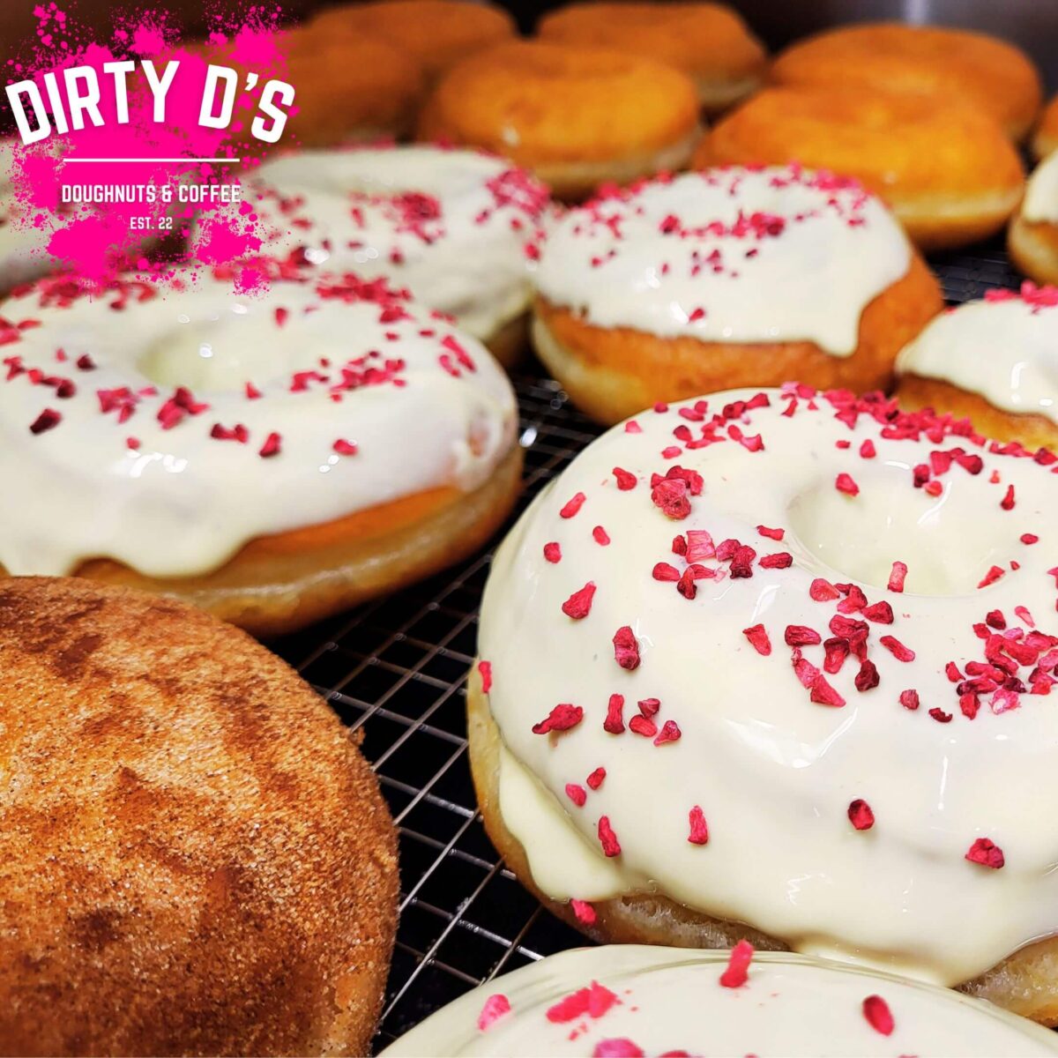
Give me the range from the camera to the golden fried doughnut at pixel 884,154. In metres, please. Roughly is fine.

Roughly 0.46 metres

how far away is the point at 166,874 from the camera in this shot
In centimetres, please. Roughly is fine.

Roughly 26 centimetres

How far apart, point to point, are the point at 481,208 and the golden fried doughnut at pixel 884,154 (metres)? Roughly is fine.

Roughly 0.12 metres

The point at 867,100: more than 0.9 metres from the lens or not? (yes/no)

No

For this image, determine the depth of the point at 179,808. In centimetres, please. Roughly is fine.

Roughly 27 centimetres

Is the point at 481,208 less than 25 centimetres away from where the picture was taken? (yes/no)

No

